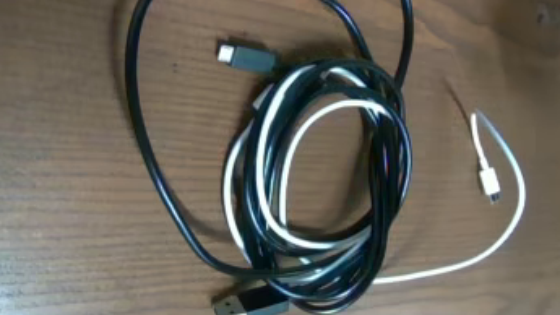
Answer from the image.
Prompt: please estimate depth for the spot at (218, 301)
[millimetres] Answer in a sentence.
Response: From the viewpoint of this photo, the spot at (218, 301) is 244 millimetres away.

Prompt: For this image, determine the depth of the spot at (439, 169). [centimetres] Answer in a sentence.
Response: The spot at (439, 169) is at a depth of 34.7 centimetres.

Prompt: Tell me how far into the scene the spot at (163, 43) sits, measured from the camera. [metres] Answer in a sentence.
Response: The range from the camera to the spot at (163, 43) is 0.216 metres.

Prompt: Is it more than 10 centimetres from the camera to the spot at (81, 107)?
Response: yes

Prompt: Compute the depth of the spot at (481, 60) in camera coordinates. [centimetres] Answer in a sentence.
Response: Measured from the camera, the spot at (481, 60) is 36.4 centimetres away.

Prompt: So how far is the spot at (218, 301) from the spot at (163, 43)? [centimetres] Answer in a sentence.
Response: A string stretched from the spot at (218, 301) to the spot at (163, 43) would measure 11.9 centimetres.

